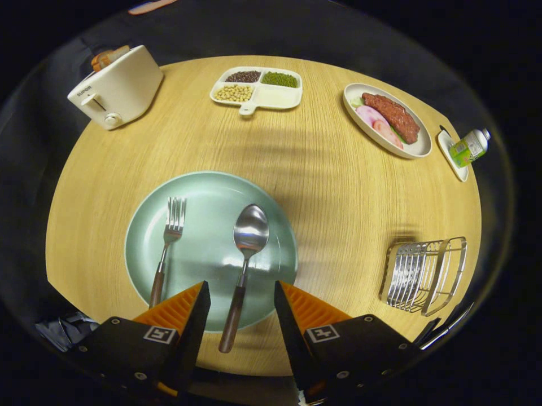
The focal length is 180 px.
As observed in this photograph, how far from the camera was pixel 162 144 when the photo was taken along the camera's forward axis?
0.261 m

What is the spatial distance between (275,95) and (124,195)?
1.087ft

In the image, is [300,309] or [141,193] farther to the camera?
[141,193]

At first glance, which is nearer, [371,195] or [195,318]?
[195,318]

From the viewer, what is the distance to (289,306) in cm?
10.2

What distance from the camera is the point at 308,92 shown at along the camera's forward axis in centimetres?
30.7

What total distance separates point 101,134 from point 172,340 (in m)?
0.495

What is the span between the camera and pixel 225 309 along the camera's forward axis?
18.7 centimetres

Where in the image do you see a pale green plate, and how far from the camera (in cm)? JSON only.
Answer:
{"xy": [209, 192], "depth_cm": 22.5}

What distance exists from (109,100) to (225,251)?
1.189 ft

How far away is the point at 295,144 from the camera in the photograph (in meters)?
0.265

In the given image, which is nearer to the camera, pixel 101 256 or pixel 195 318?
pixel 195 318

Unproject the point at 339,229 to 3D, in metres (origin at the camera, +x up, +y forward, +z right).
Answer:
(-0.038, 0.230, 0.091)

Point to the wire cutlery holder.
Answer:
(423, 274)

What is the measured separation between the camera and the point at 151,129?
272mm

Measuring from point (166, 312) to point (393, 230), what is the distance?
292 mm

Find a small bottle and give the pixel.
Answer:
(469, 146)

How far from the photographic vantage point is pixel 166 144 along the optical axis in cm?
26.2

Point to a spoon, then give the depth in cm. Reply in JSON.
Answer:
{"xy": [251, 229], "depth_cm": 20.5}

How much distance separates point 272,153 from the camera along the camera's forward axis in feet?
0.852

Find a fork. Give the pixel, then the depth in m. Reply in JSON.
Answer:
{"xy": [168, 242], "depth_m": 0.201}

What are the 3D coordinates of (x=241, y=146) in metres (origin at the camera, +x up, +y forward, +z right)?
(0.098, 0.262, -0.041)

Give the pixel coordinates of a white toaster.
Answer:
[118, 87]
